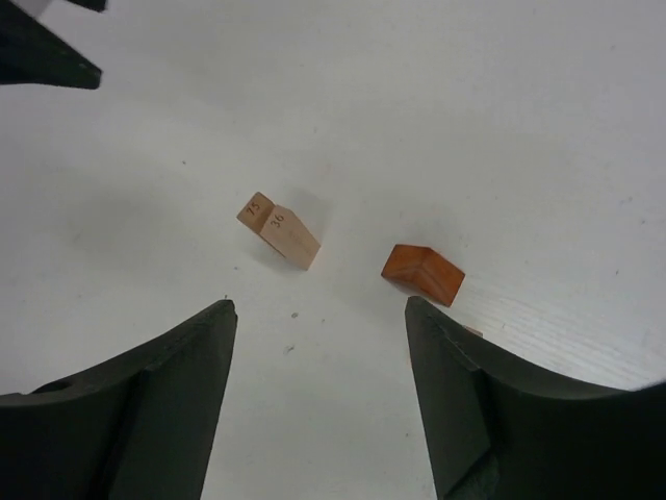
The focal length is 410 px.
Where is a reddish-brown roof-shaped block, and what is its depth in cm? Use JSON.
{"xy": [417, 268], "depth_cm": 29.5}
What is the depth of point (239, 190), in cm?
38.4
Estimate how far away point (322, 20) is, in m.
0.423
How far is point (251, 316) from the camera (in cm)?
34.4
